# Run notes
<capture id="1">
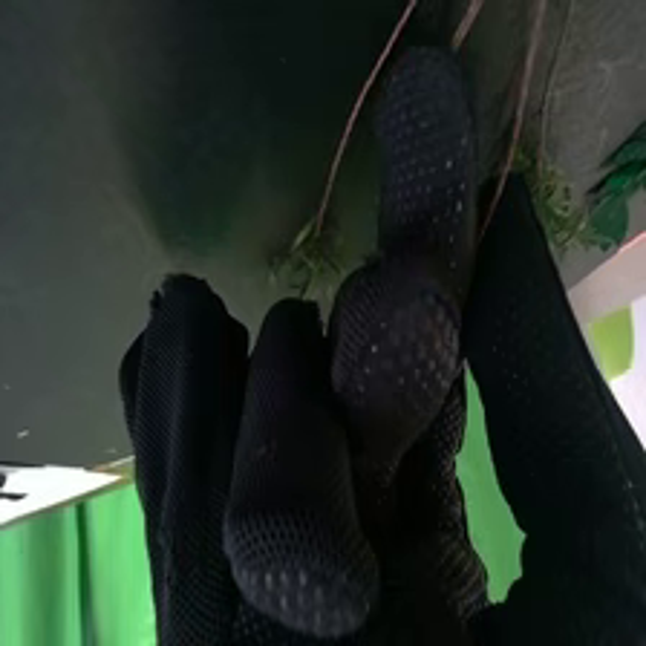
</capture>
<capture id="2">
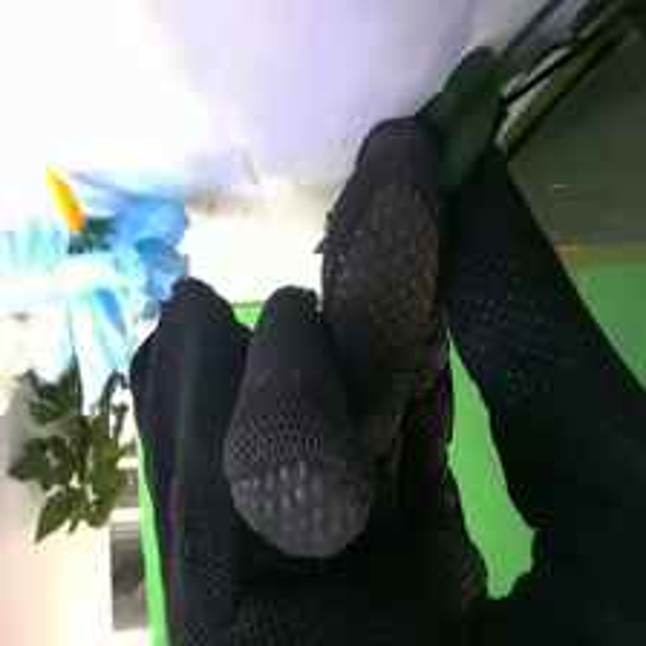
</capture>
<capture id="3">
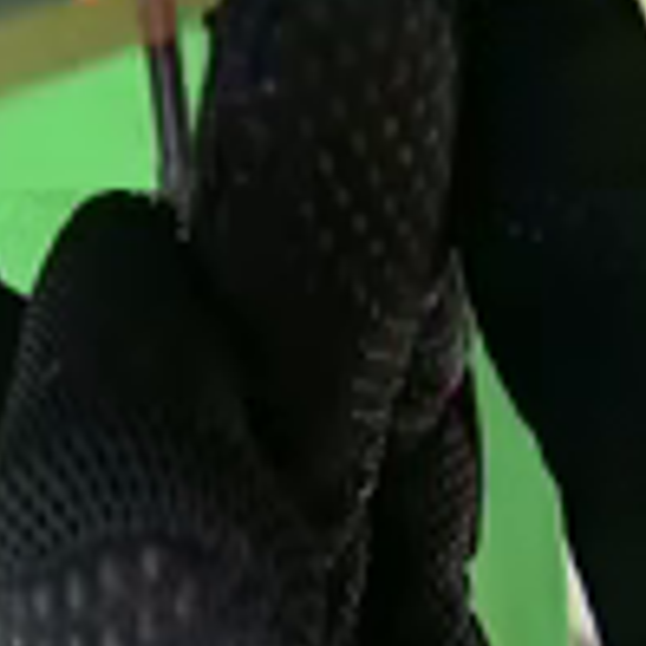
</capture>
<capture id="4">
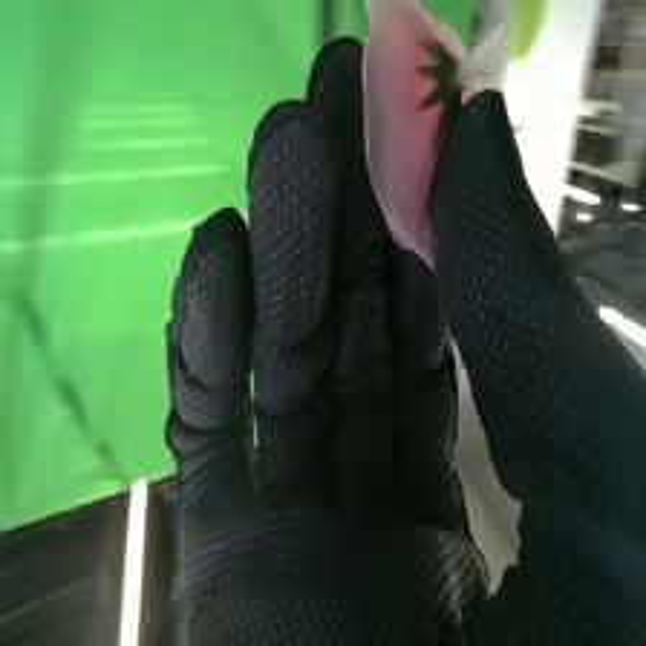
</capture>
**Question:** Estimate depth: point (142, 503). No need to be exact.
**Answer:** ~228 cm

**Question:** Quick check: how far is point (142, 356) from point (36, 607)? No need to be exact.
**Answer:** ~135 cm

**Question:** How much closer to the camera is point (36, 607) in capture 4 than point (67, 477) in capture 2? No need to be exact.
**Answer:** 79 cm

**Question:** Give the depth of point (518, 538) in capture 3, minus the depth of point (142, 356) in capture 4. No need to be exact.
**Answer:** 34 cm

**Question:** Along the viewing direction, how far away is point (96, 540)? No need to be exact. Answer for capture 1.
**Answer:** ~114 cm

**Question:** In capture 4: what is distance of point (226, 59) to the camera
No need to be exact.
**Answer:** ~105 cm

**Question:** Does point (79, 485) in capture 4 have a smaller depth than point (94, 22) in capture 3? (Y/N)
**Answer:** N

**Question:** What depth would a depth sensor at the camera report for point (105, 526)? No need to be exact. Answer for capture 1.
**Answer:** ~115 cm

